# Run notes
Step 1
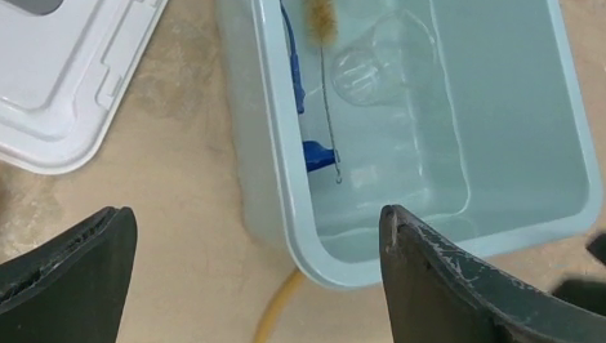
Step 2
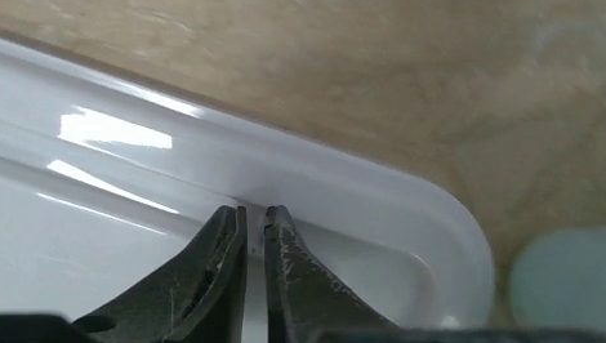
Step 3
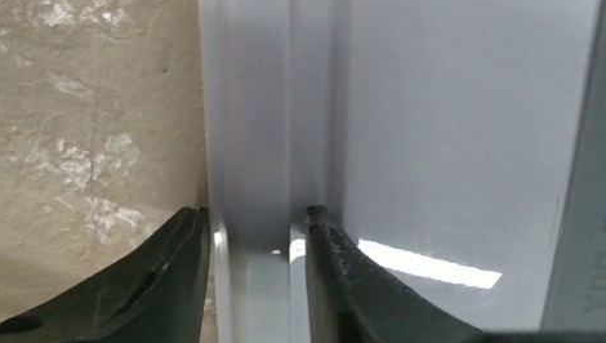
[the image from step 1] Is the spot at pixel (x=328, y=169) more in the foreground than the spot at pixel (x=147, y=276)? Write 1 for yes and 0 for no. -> 0
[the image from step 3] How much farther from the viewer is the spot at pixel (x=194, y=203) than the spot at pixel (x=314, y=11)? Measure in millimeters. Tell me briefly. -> Depth difference is 26 mm.
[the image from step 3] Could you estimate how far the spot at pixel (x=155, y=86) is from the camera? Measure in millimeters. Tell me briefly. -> It's 136 mm away.
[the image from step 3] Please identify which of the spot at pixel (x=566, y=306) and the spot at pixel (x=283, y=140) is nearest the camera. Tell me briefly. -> The spot at pixel (x=283, y=140) is the nearer one.
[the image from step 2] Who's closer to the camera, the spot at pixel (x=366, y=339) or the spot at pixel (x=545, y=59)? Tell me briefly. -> The spot at pixel (x=366, y=339), it seems.
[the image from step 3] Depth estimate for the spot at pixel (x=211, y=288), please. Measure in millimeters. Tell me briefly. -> Looks like 107 mm.
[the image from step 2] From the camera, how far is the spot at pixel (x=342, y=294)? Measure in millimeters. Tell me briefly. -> About 89 mm from the camera.
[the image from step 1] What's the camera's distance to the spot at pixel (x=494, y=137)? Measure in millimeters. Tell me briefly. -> The camera is 413 mm from the spot at pixel (x=494, y=137).
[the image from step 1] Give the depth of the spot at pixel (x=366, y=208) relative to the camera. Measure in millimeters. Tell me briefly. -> Approximately 446 mm.
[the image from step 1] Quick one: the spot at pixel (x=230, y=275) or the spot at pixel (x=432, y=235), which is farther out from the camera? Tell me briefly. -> The spot at pixel (x=230, y=275) is the more distant one.
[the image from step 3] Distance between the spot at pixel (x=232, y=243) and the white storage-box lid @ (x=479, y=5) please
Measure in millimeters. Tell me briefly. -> Roughly 86 mm in a straight line.
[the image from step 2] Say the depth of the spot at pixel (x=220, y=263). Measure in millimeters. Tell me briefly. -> That's 103 mm.
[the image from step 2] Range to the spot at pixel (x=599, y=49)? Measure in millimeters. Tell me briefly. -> Roughly 165 mm.
